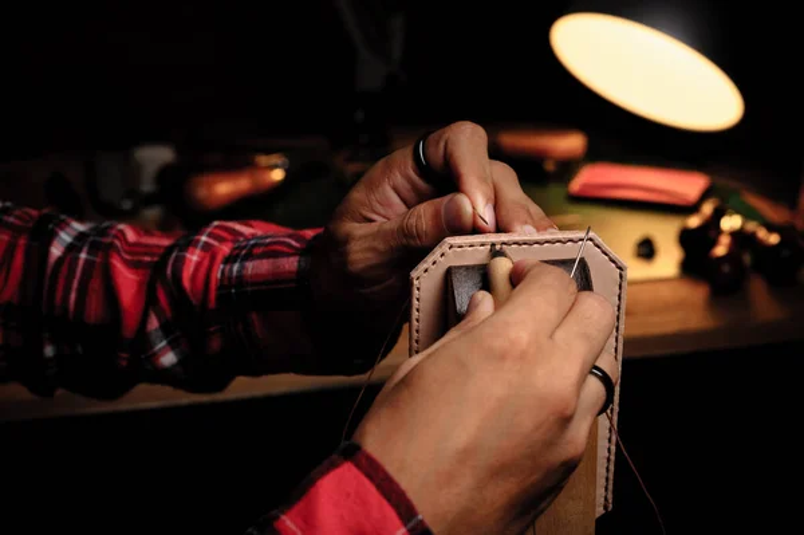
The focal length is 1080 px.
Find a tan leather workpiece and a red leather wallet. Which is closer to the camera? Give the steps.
Tan leather workpiece: pixel (527, 250), depth ≈ 48.1 cm
Red leather wallet: pixel (639, 184), depth ≈ 88.6 cm
Comparison: 48.1 < 88.6
Answer: tan leather workpiece
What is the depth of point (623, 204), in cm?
88.3
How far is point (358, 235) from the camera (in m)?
0.579
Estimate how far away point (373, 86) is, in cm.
104.0
